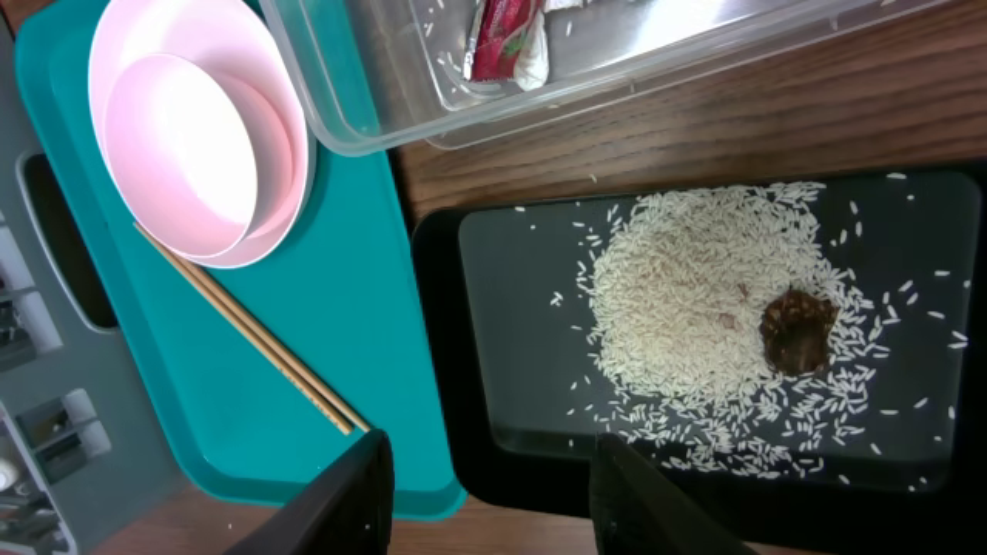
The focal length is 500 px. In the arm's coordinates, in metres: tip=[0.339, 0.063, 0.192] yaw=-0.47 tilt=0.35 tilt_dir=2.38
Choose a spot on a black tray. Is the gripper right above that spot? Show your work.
Black tray: pixel (495, 264)
Where the gripper would land: (610, 230)
Error right in the image ~ -0.065 m
Error up in the image ~ -0.027 m
Image right, in the arm's axes = (cos(yaw), sin(yaw)) = (cos(-0.47), sin(-0.47)) = (0.892, -0.453)
Image up, in the arm's axes = (-sin(yaw), cos(yaw)) = (0.453, 0.892)
Move = error right * image right + error up * image up = -0.065 * (0.892, -0.453) + (-0.027) * (0.453, 0.892) = (-0.070, 0.005) m
New position = tip + move = (0.339, 0.063) + (-0.070, 0.005) = (0.269, 0.068) m
Length of the move = sqrt((-0.070)**2 + 0.005**2) = 0.070 m
Lined up (within 0.02 m)? 0.070 >= 0.02, so no
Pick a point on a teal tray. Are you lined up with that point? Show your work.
Teal tray: pixel (330, 292)
Where the gripper would land: (610, 230)
Error right in the image ~ -0.187 m
Error up in the image ~ -0.062 m
Image right, in the arm's axes = (cos(yaw), sin(yaw)) = (cos(-0.47), sin(-0.47)) = (0.892, -0.453)
Image up, in the arm's axes = (-sin(yaw), cos(yaw)) = (0.453, 0.892)
Move = error right * image right + error up * image up = -0.187 * (0.892, -0.453) + (-0.062) * (0.453, 0.892) = (-0.195, 0.029) m
New position = tip + move = (0.339, 0.063) + (-0.195, 0.029) = (0.144, 0.092) m
Length of the move = sqrt((-0.195)**2 + 0.029**2) = 0.197 m
Lined up (within 0.02 m)? 0.197 >= 0.02, so no
